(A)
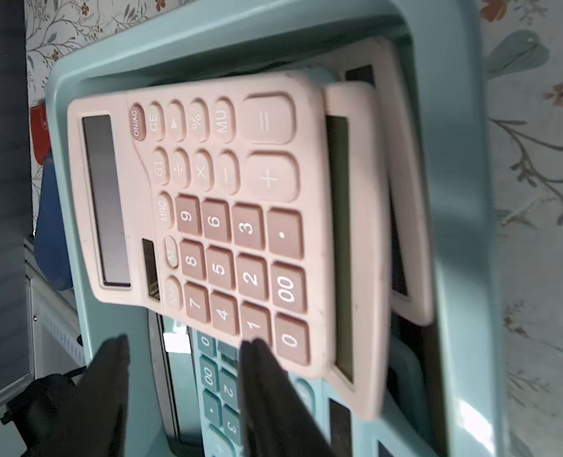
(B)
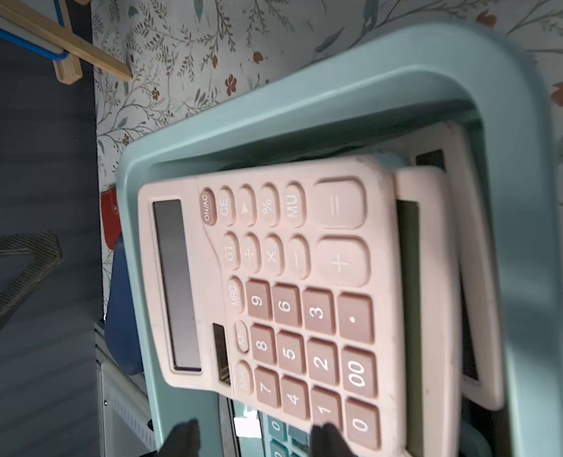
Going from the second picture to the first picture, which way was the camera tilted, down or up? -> Down
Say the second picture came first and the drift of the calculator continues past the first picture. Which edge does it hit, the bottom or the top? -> The top
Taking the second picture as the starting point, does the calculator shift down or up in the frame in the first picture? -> Up
